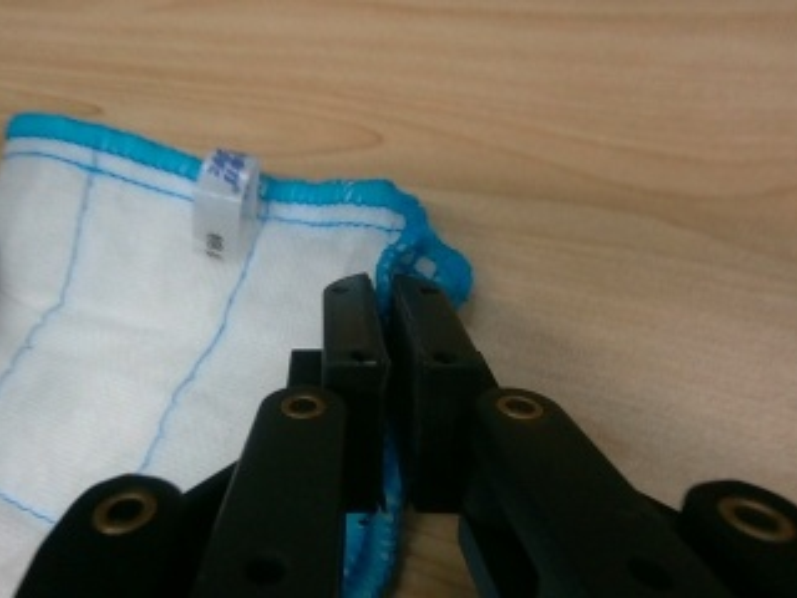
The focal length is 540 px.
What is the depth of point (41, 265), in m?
0.136
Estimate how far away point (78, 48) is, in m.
0.200
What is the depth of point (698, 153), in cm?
12.3
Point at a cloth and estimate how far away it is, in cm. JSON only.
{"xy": [103, 379], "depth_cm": 11.7}
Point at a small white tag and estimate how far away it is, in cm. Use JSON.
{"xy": [227, 175], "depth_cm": 11.1}
